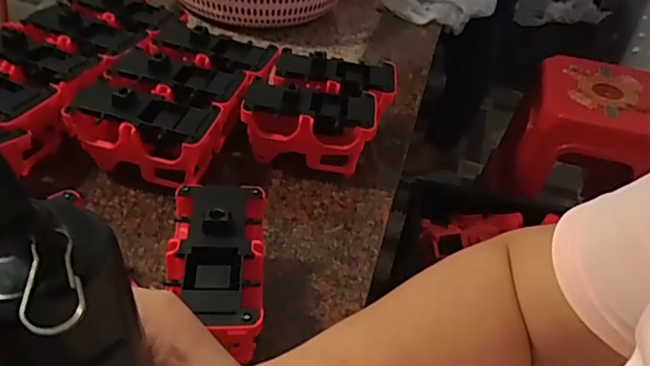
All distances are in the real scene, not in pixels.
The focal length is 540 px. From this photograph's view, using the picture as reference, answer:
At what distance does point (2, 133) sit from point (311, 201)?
32.9 centimetres

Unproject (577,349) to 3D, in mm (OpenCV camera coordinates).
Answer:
(144, 95, 309)

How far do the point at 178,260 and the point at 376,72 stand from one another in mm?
380

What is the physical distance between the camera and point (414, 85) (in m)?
0.854

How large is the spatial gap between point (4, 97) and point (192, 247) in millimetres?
319

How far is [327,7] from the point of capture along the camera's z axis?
949 millimetres

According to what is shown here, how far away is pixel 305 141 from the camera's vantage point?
0.630 meters

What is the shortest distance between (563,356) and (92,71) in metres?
0.561

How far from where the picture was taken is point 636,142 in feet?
3.783

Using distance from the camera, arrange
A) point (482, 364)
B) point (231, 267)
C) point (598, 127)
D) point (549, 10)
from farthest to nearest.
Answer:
point (549, 10), point (598, 127), point (231, 267), point (482, 364)

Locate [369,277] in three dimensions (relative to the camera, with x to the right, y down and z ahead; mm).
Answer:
(46, 98, 559)

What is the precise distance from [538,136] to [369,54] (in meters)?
0.482

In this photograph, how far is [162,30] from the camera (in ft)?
2.397

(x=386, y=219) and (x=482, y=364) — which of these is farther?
(x=386, y=219)

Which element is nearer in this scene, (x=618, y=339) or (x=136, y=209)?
(x=618, y=339)

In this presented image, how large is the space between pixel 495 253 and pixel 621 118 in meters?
0.996

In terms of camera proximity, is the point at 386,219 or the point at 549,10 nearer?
the point at 386,219

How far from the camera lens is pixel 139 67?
2.264 ft

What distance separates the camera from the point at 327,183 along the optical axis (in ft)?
2.166

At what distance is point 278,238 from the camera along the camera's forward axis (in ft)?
1.931

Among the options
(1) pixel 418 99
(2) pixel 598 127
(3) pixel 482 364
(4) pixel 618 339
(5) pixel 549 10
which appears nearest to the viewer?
(4) pixel 618 339

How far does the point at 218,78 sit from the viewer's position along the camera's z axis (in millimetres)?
651

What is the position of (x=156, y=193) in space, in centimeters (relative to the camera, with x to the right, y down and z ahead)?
(-19.2, 1.2, 62.1)
